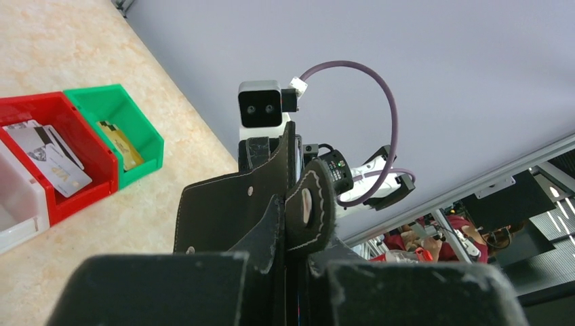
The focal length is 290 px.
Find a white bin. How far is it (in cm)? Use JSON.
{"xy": [24, 222], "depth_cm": 37.8}
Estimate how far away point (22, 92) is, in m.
0.503
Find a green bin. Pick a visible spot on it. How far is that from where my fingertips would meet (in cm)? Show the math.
Where the fingertips would meet: pixel (292, 201), depth ≈ 14.9 cm
Green bin: pixel (104, 102), depth ≈ 56.8 cm
Ahead = object depth − fingertip depth = 56.8 − 14.9 = 41.9 cm
Right of the fingertips ≈ -36.7 cm
Down from the fingertips ≈ -13.8 cm
Total distance = √(ahead² + right² + down²) = √(41.9² + (-36.7)² + (-13.8)²) = 57.4 cm
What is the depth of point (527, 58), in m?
0.696
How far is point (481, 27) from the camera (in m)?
0.699
